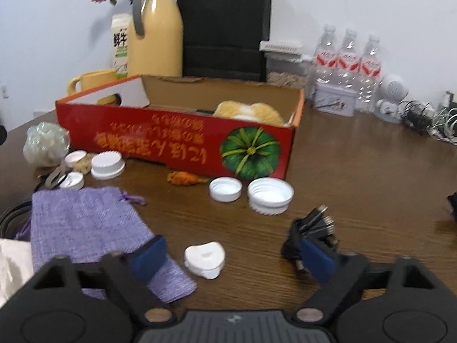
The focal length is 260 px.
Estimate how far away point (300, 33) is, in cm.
63.1
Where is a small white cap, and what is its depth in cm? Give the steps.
Pixel: (224, 188)
Endpoints: (209, 189), (241, 189)
Apparent size = 241 - 209 = 32 px
Actual size ≈ 3.0 cm
Distance = focal length × actual size / apparent size = 260 × 3.0 / 32 = 24.4 cm
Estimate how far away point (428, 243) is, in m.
0.20
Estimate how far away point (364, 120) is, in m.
0.57
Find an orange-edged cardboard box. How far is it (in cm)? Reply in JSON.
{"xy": [160, 119], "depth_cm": 25.7}
